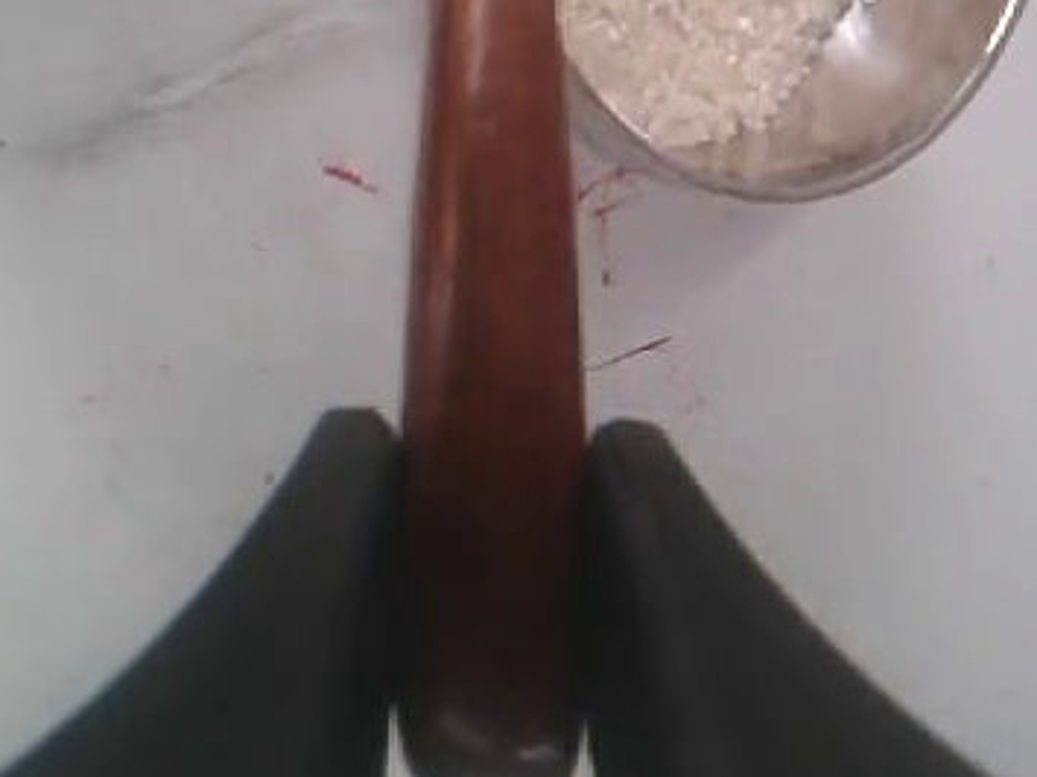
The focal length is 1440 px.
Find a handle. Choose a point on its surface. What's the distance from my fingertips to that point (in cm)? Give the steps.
Where the fingertips would meet: at (497, 568), depth ~ 12.0 cm
Handle: at (492, 375), depth ~ 11.2 cm
Ahead = object depth - fingertip depth = 11.2 - 12.0 = -0.8 cm
Right of the fingertips ~ 0.0 cm
Down from the fingertips ~ -1.7 cm
Straight-line distance = sqrt(ahead**2 + right**2 + down**2) = sqrt((-0.8)**2 + 0.0**2 + (-1.7)**2) = 1.9 cm
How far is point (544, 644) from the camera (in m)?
0.109
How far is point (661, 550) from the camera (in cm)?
9.8
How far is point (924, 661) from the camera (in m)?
0.384
